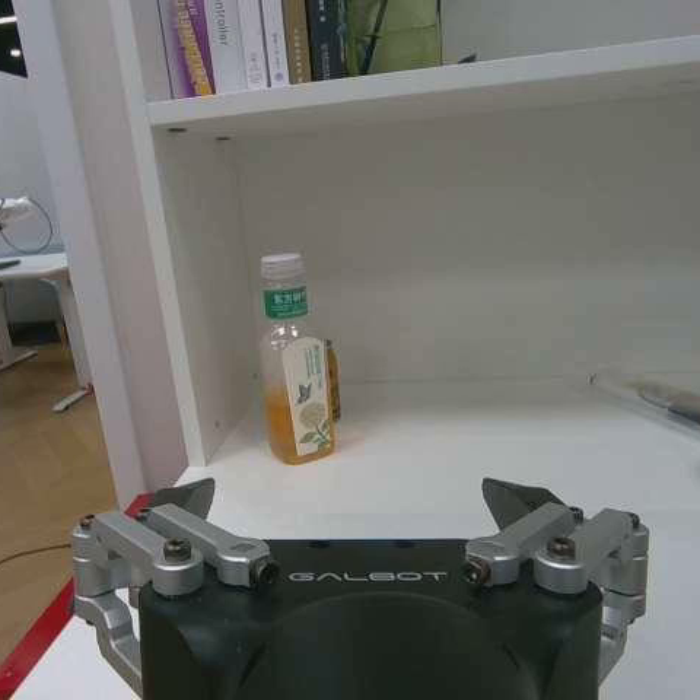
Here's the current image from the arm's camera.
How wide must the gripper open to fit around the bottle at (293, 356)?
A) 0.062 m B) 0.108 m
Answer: A
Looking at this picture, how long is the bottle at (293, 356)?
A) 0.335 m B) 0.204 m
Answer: B
